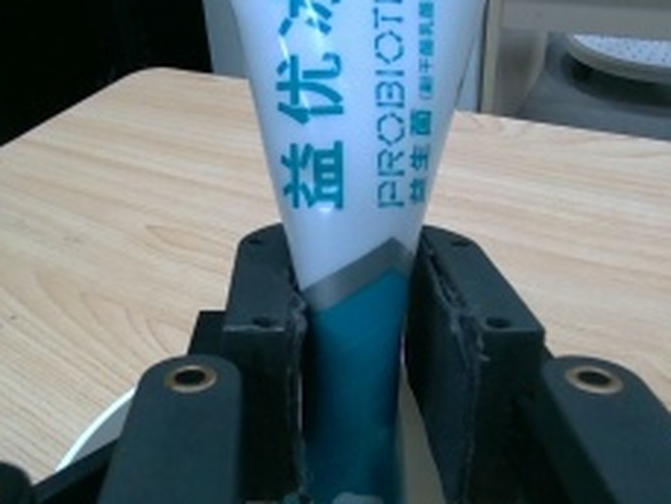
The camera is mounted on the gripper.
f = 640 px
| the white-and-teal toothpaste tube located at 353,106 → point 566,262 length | 232 mm |
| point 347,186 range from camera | 81 mm |
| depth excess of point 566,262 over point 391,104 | 208 mm |
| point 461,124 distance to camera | 396 mm |
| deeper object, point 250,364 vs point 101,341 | point 101,341 |
